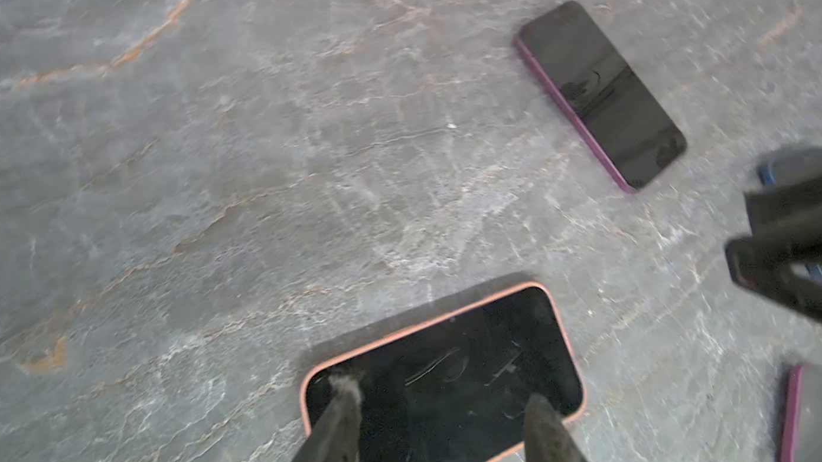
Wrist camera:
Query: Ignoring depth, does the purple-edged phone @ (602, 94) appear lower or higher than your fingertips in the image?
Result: higher
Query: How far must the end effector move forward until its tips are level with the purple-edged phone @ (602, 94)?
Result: 23.4cm
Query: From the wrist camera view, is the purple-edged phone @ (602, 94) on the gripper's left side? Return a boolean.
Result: false
